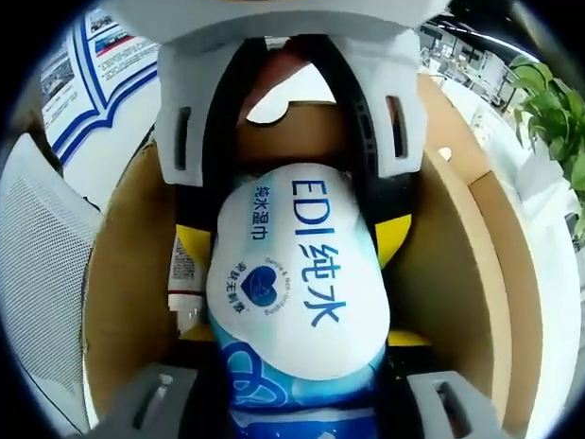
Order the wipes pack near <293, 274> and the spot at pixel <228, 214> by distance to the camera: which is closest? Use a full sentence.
Of the wipes pack near <293, 274> and the spot at pixel <228, 214>, the lower depth value goes to the wipes pack near <293, 274>.
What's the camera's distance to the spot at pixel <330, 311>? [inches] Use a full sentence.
The range from the camera to the spot at pixel <330, 311> is 2.6 inches.
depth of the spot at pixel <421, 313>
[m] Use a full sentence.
From where the picture was taken, the spot at pixel <421, 313> is about 0.076 metres away.
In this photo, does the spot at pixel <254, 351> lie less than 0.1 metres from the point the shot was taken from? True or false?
True.
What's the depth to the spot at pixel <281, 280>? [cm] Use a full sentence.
The spot at pixel <281, 280> has a depth from the camera of 7.3 centimetres.
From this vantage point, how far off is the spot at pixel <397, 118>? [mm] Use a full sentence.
The camera is separated from the spot at pixel <397, 118> by 62 millimetres.
